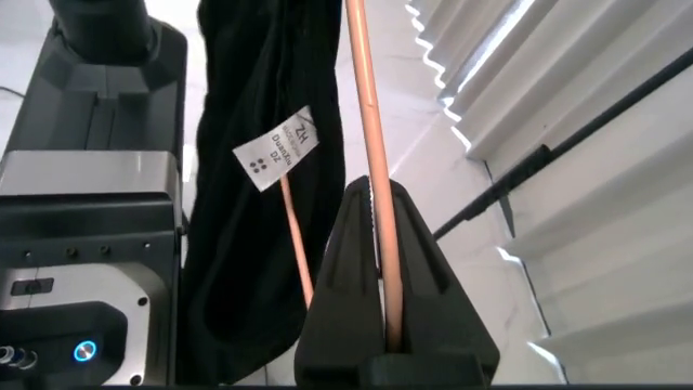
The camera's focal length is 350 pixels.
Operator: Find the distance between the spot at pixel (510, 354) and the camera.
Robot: Estimated at 130.6 cm.
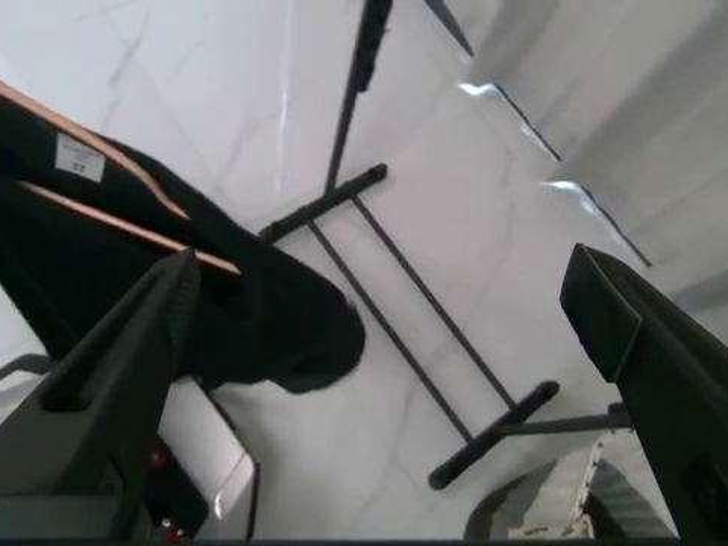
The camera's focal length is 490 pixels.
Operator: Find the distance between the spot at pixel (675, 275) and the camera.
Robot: Estimated at 128.8 cm.
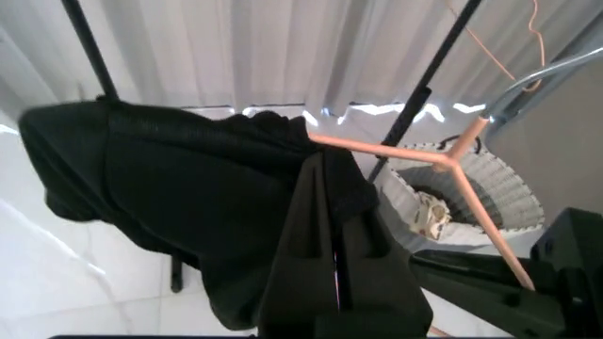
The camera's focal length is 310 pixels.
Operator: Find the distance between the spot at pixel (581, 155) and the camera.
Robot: Estimated at 133.2 cm.
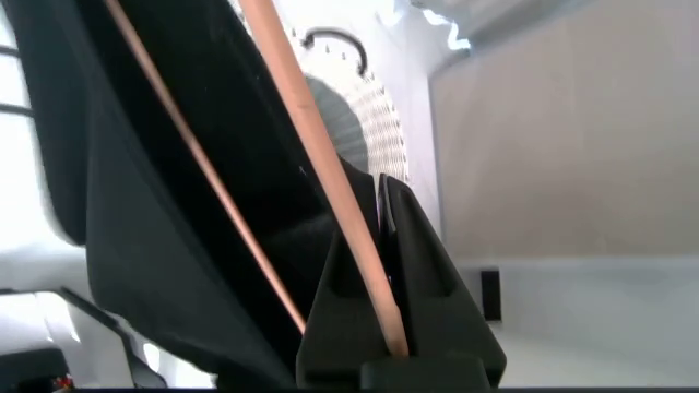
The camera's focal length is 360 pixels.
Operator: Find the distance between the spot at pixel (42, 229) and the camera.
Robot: Estimated at 82.7 cm.
